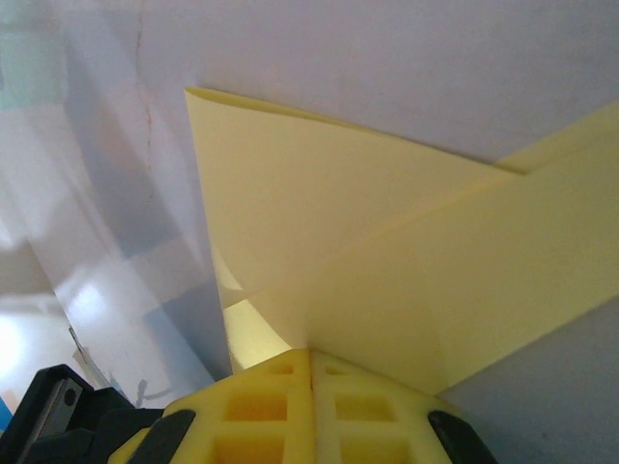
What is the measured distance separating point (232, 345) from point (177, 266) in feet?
0.121

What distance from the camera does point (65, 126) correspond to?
0.176m

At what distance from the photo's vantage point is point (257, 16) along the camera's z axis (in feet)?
0.208

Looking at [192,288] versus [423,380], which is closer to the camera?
[423,380]

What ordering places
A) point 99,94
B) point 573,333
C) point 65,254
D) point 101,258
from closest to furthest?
point 573,333 < point 99,94 < point 101,258 < point 65,254

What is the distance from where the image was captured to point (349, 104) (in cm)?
5.7

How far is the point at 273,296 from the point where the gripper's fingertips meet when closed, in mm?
20

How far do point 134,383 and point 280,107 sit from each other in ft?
1.202

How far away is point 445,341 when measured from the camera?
0.062m

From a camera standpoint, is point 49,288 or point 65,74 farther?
point 49,288

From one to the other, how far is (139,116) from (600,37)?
0.363ft

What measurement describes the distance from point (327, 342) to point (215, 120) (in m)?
0.056

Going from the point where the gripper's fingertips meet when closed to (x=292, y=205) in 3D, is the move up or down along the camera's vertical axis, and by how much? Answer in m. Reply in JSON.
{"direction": "up", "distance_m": 0.039}

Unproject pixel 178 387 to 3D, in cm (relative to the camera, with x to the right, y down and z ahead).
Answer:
(-7.7, 9.2, 22.5)

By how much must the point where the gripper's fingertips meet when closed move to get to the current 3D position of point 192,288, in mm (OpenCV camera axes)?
(-44, -13, 46)

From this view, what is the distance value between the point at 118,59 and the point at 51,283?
60.1 cm

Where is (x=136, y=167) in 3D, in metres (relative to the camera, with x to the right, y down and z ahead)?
(-0.059, -0.022, 0.130)

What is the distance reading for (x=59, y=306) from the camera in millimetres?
644

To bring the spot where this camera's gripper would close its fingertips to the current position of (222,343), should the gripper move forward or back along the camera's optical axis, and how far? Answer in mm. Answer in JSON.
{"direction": "forward", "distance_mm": 45}

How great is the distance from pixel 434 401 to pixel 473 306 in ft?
0.072

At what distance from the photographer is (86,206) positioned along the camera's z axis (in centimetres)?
20.8

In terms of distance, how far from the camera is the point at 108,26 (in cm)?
10.4

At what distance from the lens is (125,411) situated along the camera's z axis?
0.431ft

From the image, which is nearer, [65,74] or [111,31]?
[111,31]

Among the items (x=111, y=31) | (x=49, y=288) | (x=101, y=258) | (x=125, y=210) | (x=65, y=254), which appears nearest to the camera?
(x=111, y=31)

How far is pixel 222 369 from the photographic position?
6.00 inches

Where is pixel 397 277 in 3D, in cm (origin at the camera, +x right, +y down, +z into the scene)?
(1.5, 0.8, 6.4)
